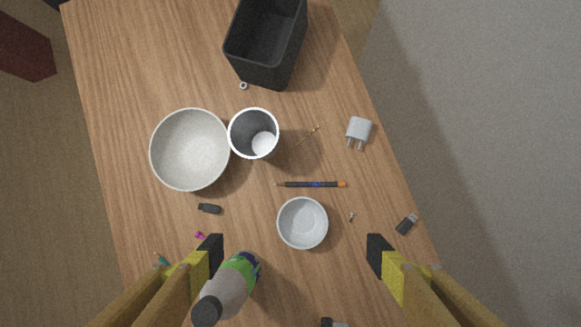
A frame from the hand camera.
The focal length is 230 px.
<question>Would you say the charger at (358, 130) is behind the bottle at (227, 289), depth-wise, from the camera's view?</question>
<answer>yes</answer>
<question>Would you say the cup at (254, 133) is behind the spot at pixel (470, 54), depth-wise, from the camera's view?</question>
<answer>no</answer>
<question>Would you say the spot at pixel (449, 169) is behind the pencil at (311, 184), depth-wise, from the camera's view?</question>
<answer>yes</answer>
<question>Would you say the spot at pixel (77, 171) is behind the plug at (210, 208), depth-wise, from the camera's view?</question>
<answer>yes</answer>
